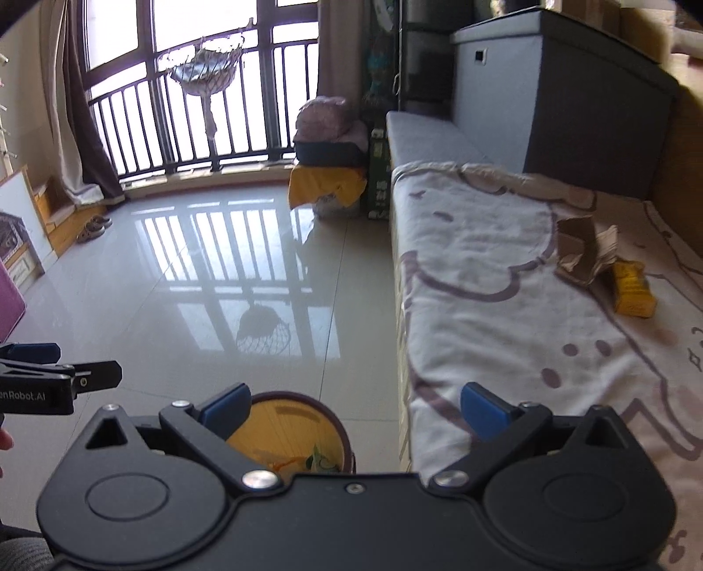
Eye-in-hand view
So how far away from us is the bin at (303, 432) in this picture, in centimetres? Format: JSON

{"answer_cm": 61.8}

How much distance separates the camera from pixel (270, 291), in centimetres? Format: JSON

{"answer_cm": 116.6}

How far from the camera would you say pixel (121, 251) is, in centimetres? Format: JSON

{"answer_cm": 143.1}

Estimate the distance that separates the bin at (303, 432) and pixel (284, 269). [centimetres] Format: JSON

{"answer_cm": 78.5}

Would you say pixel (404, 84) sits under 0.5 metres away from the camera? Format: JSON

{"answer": false}

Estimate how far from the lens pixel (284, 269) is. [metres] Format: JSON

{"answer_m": 1.268}

